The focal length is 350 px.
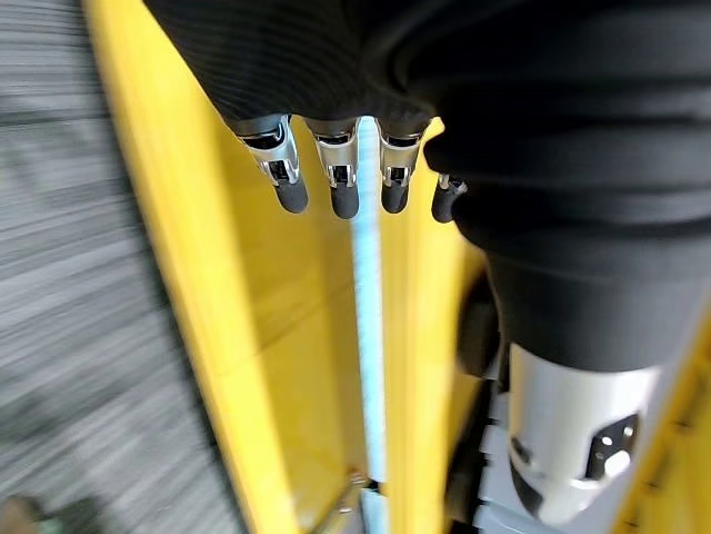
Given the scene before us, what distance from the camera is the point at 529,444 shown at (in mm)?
74

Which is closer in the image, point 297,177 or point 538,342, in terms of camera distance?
point 538,342

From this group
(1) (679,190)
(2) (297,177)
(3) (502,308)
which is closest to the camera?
(1) (679,190)

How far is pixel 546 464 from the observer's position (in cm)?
7.3

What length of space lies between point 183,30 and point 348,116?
0.039 meters

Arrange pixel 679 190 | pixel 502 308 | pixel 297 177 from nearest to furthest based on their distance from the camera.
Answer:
pixel 679 190
pixel 502 308
pixel 297 177

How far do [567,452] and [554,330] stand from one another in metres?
0.027

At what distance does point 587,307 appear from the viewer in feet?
0.187

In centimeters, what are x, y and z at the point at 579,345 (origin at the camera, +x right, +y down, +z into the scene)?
(3.7, 1.0, 6.0)

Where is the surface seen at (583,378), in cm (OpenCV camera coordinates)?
(4.0, 1.6, 6.3)

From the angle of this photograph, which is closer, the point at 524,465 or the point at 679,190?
the point at 679,190

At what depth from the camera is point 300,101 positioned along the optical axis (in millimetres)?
84

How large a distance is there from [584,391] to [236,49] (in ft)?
0.314

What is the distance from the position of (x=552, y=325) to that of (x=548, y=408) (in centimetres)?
1.9

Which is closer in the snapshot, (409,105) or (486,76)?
(486,76)

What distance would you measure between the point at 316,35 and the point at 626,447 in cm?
9.8

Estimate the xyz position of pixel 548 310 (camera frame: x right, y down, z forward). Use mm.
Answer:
(32, 4, 61)

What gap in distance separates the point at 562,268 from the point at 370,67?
47mm

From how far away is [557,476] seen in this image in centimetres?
7.2

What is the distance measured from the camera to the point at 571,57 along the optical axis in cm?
4.3

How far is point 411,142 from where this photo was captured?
0.474 ft

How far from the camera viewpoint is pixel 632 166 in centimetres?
4.7

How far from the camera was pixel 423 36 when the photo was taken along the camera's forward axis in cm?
5.2
